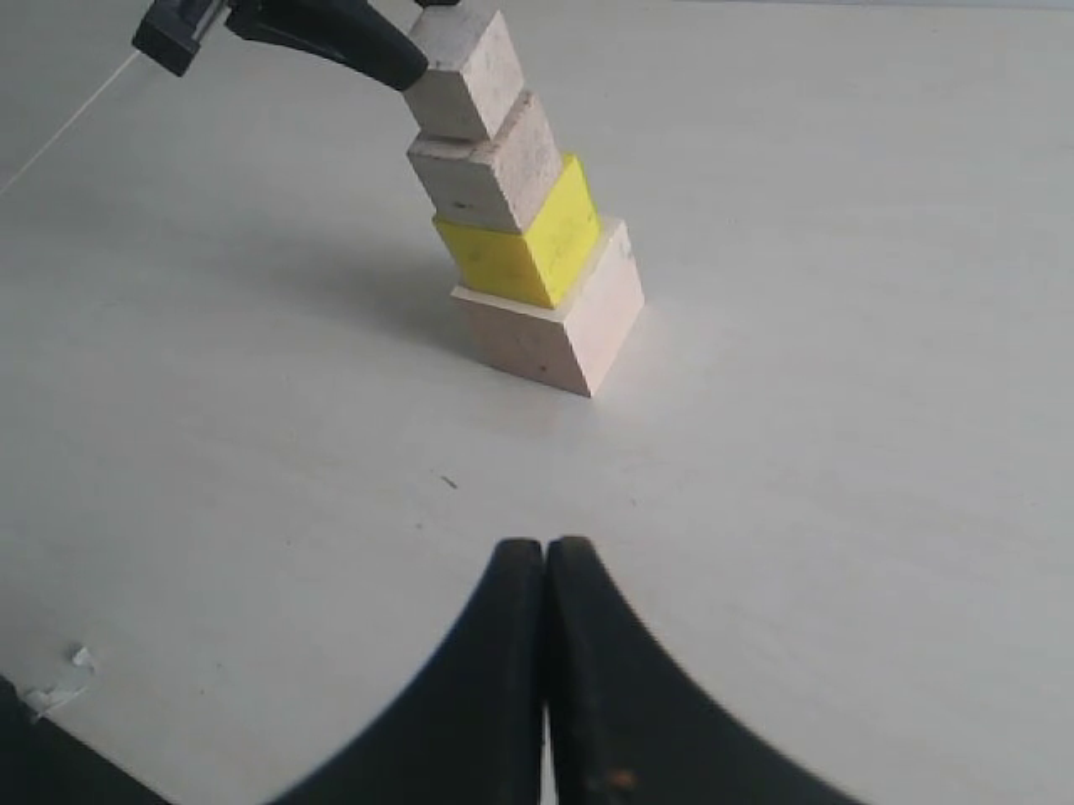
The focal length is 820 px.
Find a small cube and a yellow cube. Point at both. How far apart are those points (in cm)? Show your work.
Small cube: at (467, 91), depth ≈ 35.4 cm
Yellow cube: at (531, 267), depth ≈ 43.5 cm
Gap in the image plane ≈ 7.0 cm
Depth gap = 43.5 - 35.4 = 8.1 cm
Distance = √(gap in the image plane² + depth gap²) = √(7.0² + 8.1²) = 10.7 cm
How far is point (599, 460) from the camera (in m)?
0.495
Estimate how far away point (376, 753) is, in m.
0.068
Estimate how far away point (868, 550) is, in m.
0.423
